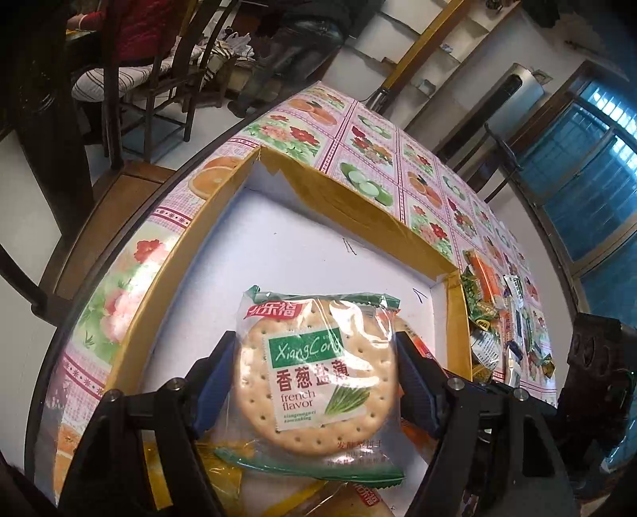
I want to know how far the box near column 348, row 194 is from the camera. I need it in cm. 19.1
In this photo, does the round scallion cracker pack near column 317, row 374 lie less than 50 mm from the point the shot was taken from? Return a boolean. false
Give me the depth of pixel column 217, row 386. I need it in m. 0.081
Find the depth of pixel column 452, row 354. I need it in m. 0.188
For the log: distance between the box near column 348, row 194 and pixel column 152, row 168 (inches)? 20.8
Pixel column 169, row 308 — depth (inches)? 4.5
